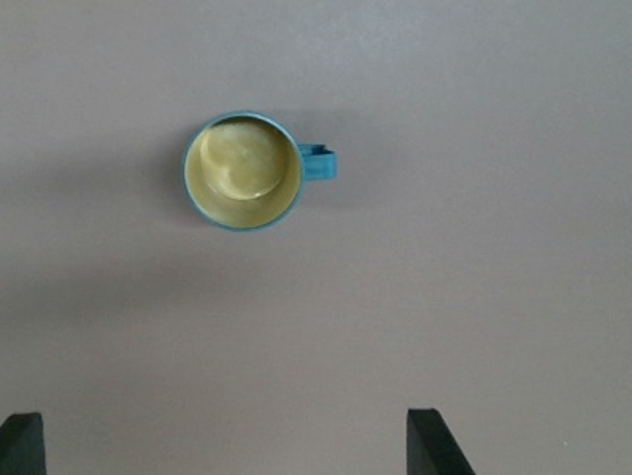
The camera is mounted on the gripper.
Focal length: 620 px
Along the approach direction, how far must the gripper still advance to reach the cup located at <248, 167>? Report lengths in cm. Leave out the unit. 35.0
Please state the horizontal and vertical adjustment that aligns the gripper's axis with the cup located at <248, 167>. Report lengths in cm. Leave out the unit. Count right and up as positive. -0.2, 4.5
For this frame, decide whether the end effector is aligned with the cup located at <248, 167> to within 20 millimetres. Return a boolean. false
